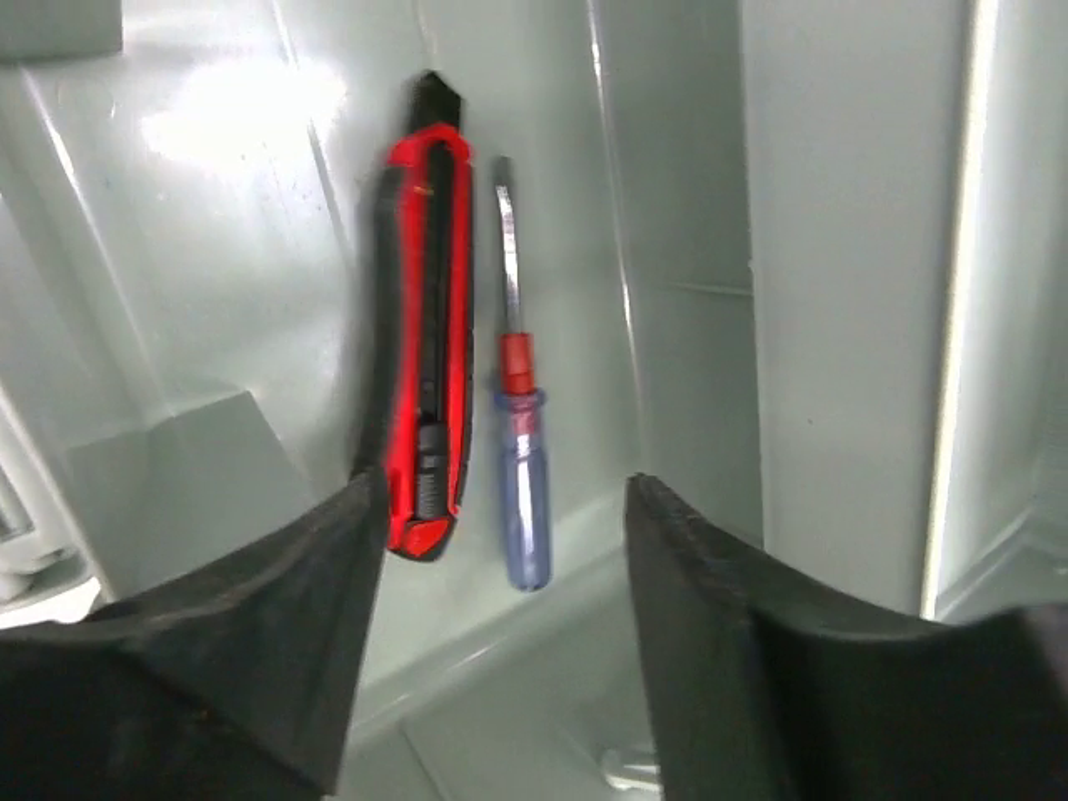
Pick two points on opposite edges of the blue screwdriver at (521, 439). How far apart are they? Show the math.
Physical span ≈ 18.0 cm
Edge pixels: (510, 158), (528, 592)
Span in the image = √((528 - 510)² + (592 - 158)²) = 434 px
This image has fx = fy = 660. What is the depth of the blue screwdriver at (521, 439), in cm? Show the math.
Distance from the camera = focal length · physical span / span in the image = 660 · 18.0 / 434 = 27.4 cm
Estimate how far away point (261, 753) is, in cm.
7.7
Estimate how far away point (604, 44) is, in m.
0.246
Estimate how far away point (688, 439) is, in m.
0.298
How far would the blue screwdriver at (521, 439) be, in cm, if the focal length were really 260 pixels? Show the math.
Distance from the camera = focal length · physical span / span in the image = 260 · 18.0 / 434 = 10.8 cm
